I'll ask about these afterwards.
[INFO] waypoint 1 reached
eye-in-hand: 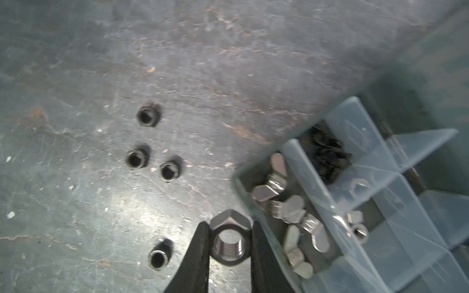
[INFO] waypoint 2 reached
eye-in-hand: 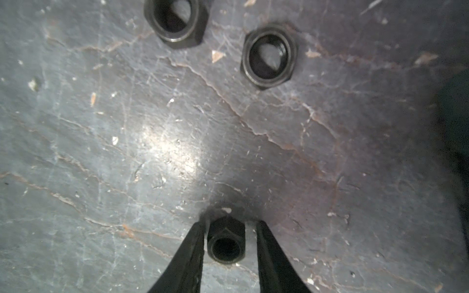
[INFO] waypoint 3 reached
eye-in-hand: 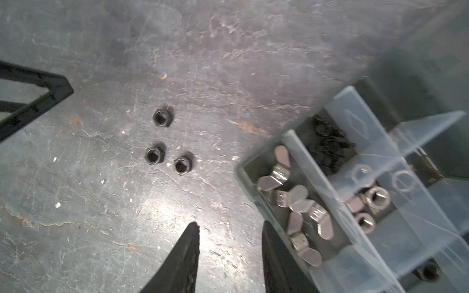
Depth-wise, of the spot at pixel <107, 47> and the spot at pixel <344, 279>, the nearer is the spot at pixel <344, 279>.
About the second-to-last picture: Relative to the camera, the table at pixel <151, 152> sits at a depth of 8.9 centimeters.
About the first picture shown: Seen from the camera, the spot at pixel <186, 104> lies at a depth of 19.8 centimeters.
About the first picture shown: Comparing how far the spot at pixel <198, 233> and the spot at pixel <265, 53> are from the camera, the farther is the spot at pixel <265, 53>.
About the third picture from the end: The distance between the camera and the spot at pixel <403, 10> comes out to 21.2 centimeters.
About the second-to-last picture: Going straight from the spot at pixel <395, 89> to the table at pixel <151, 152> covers 12.0 centimeters.
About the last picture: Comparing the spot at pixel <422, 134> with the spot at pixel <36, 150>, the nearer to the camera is the spot at pixel <422, 134>.
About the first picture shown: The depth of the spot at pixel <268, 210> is 17.9 centimeters.
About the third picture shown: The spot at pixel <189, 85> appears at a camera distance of 22.2 centimeters.
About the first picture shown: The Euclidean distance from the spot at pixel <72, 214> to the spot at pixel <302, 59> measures 32.3 centimeters.
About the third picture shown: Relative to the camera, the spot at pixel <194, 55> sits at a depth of 22.4 centimeters.
